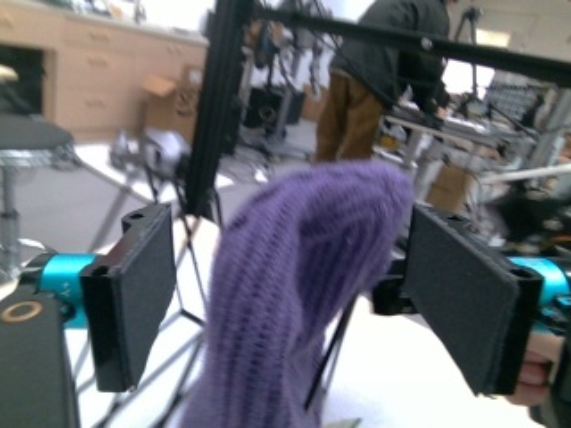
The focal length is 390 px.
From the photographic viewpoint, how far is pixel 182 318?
36.9 centimetres

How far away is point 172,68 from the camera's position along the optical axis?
9.712 feet

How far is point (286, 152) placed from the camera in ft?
11.38

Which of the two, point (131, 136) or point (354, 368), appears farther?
point (131, 136)

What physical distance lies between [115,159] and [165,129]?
2.021 ft

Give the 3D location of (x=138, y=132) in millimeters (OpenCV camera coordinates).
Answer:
(-1146, -632, 2911)

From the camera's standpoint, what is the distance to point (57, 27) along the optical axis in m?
2.10

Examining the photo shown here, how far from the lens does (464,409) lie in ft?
1.21

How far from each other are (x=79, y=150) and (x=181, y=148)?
71.0 centimetres

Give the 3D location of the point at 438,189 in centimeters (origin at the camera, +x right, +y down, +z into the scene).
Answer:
(112.8, -18.0, 298.0)

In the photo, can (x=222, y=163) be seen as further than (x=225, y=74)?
Yes

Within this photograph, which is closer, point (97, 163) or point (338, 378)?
point (338, 378)

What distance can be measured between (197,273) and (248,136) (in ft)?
10.45

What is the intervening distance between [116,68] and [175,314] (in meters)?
2.65

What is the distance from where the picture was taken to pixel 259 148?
3478mm

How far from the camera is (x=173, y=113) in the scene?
103.81 inches

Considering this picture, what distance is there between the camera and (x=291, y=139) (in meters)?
3.72
